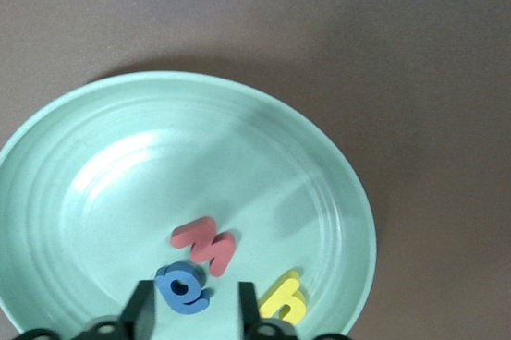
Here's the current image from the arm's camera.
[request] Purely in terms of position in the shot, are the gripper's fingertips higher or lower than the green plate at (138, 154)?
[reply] Lower
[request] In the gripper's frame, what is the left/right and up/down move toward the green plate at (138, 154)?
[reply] Left by 0.030 metres, then up by 0.072 metres
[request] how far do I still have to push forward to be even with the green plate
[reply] 0.024 metres
